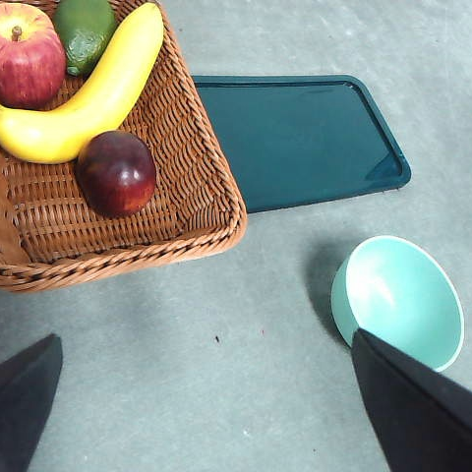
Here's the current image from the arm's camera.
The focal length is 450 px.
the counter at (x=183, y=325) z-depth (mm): 359
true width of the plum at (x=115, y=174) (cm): 5.8
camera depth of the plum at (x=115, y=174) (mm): 319
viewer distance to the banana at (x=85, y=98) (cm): 35.2
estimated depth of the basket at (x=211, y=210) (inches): 14.3
